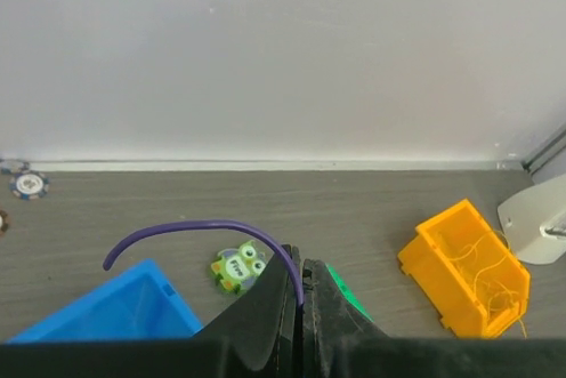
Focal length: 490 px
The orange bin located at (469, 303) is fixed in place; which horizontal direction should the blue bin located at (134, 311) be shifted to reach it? right
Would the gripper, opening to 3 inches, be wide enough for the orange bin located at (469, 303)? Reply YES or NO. NO
